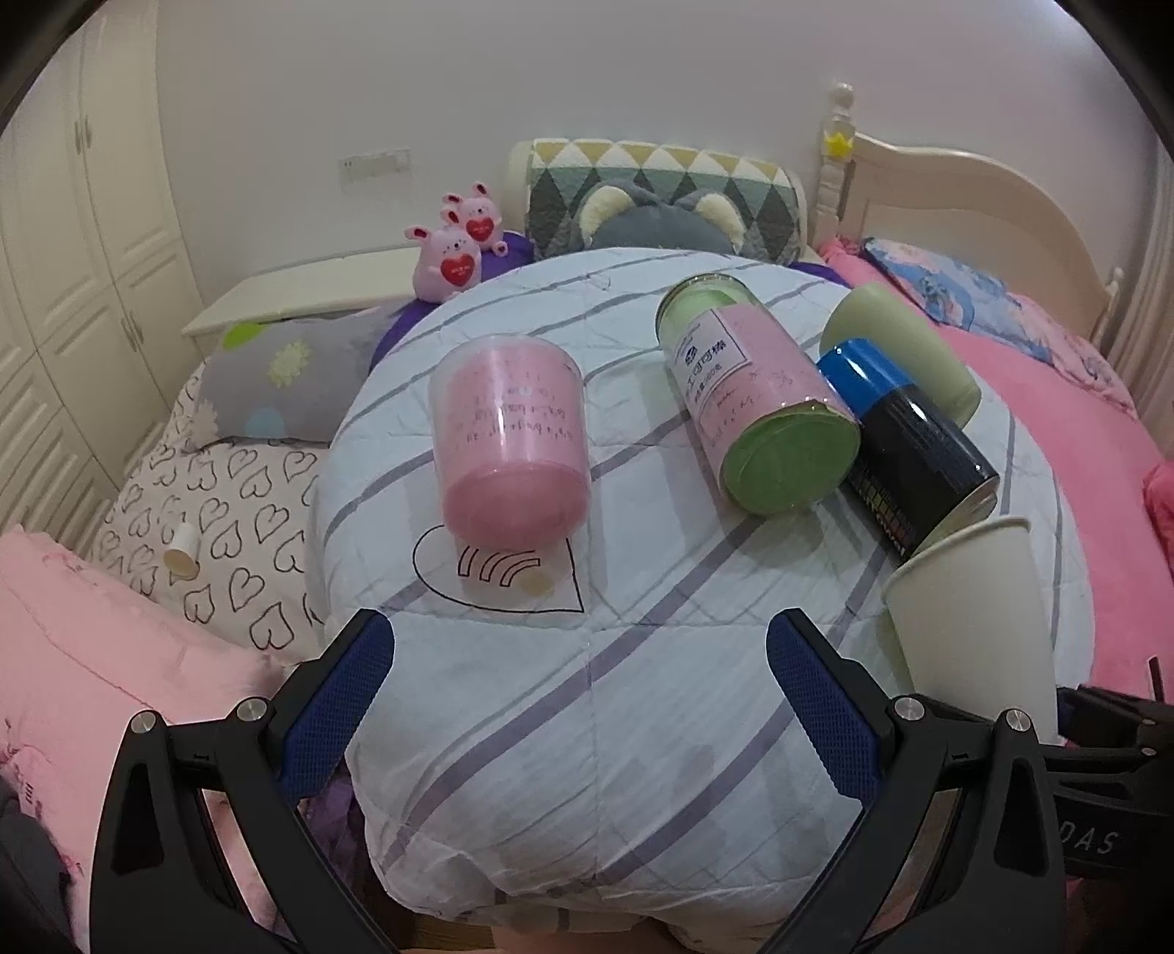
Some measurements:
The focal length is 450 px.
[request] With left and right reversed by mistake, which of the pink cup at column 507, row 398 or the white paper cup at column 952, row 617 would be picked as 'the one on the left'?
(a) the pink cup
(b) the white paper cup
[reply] (b)
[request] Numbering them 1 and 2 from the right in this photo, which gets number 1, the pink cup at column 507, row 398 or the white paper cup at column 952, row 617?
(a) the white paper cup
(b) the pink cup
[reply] (a)
